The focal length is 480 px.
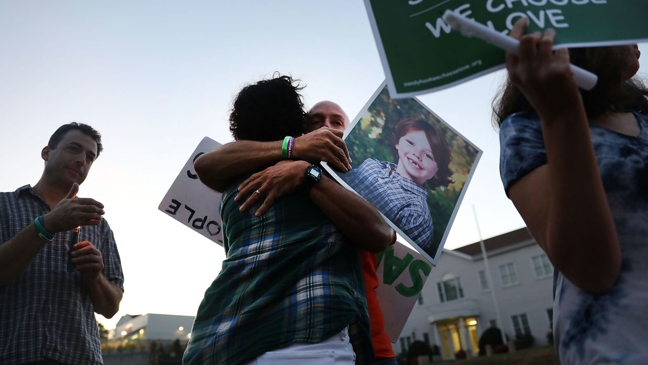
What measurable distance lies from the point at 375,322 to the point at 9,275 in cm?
193

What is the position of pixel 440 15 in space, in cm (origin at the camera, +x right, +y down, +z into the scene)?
(29, -41, 119)

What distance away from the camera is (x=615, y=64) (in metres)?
1.28

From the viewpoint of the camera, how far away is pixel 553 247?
1.05 meters

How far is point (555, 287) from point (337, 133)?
44.9 inches

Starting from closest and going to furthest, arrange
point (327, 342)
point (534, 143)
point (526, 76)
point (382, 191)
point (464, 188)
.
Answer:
point (526, 76)
point (534, 143)
point (327, 342)
point (382, 191)
point (464, 188)

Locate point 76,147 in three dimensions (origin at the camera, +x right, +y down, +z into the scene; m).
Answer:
(-1.66, -0.23, 3.23)

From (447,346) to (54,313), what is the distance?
45846mm

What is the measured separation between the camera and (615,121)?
1.29 meters

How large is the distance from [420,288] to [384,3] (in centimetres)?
183

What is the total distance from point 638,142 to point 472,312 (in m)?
44.6

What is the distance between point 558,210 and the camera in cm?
101

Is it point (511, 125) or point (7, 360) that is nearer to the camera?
point (511, 125)

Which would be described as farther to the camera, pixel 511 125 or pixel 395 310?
pixel 395 310

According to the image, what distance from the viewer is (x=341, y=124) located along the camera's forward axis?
9.49 feet

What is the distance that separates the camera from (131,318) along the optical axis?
38.1 m

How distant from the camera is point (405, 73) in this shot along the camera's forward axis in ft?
3.73

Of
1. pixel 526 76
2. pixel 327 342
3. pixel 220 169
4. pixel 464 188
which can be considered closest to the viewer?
pixel 526 76

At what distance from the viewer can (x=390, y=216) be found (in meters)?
2.31

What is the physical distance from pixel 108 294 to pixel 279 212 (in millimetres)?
1763

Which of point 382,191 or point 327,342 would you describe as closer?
point 327,342

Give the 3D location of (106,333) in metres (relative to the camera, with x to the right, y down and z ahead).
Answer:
(-23.90, 16.53, 52.69)

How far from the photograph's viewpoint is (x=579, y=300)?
43.5 inches
